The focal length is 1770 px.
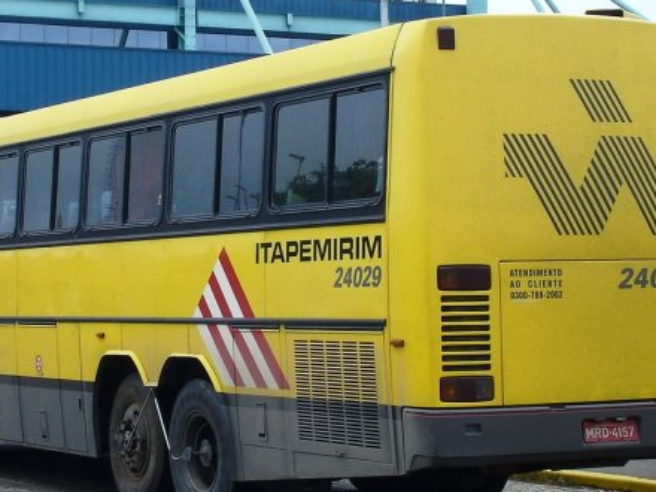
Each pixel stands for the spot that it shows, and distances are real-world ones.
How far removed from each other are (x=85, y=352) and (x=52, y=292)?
2.71 feet

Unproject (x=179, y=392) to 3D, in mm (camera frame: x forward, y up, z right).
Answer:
(13125, -1092, -1103)

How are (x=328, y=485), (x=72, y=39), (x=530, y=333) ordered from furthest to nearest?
(x=72, y=39) > (x=328, y=485) > (x=530, y=333)

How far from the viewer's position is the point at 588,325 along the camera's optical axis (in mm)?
10826

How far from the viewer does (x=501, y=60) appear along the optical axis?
10843 millimetres

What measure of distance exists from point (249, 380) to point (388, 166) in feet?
7.05

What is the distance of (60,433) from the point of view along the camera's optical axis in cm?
1483

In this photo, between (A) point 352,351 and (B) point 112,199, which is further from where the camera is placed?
(B) point 112,199

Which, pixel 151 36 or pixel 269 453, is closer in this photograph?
pixel 269 453

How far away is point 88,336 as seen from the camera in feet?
46.9

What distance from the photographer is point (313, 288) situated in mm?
11420

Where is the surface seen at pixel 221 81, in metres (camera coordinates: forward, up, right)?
(12.81, 1.19, -0.77)

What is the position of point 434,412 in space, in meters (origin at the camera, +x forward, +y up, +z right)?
(10.32, -0.97, 0.62)

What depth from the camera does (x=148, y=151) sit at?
44.9ft

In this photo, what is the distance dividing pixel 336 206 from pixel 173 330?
235cm

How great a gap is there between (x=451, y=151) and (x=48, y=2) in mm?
50292

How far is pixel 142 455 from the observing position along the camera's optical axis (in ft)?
44.7

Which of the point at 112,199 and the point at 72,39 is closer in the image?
the point at 112,199

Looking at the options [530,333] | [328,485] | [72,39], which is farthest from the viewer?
[72,39]

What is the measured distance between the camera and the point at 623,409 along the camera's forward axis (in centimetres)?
1086

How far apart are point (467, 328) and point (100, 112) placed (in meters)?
5.01

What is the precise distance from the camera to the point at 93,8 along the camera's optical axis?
60.1 metres

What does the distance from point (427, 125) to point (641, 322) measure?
6.12ft
